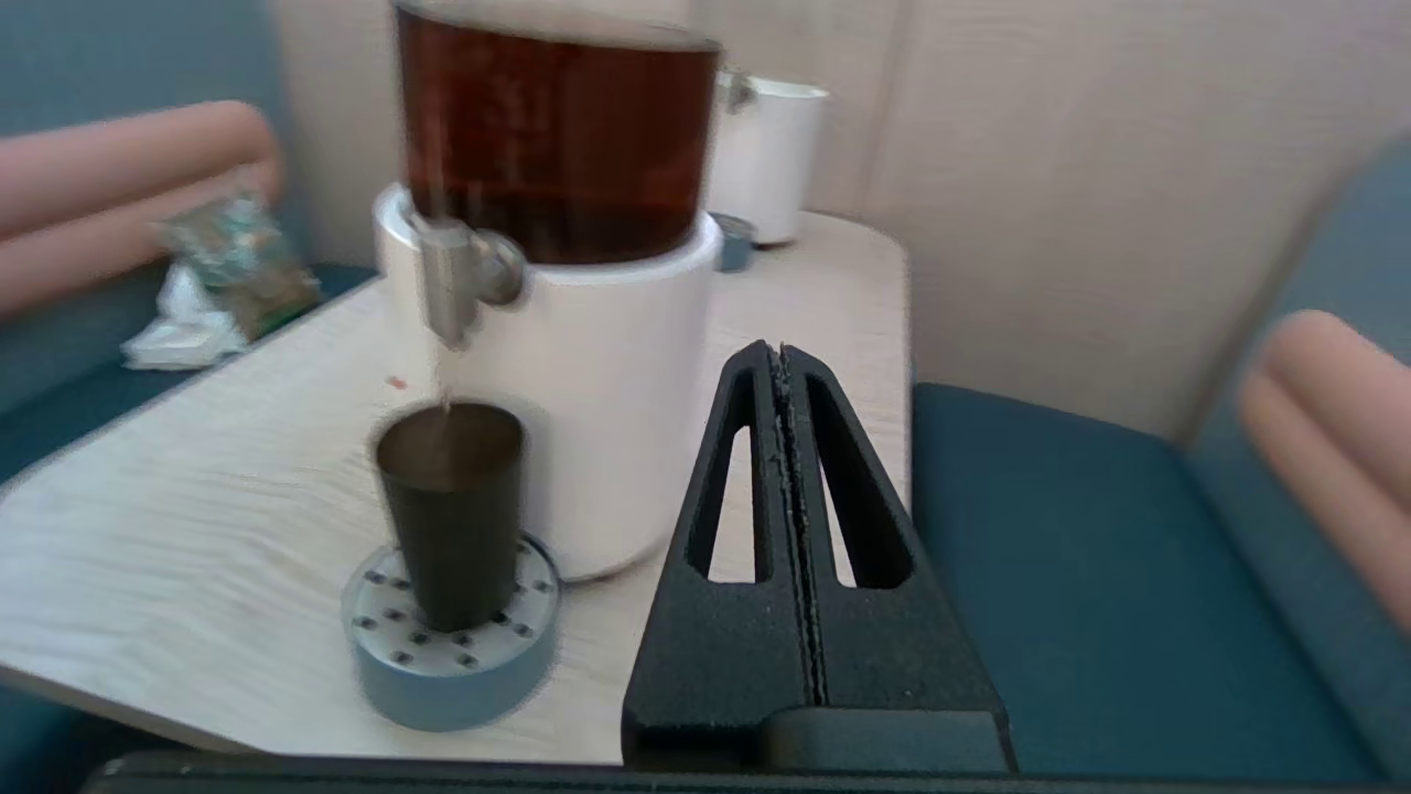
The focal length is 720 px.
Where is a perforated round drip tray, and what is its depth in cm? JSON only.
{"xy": [452, 650], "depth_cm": 39.3}
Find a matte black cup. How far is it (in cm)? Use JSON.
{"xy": [449, 507], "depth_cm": 34.5}
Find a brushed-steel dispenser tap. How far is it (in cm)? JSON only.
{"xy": [449, 276], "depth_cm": 32.5}
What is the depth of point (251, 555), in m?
0.49
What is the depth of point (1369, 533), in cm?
89.4
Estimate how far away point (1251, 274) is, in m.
1.24
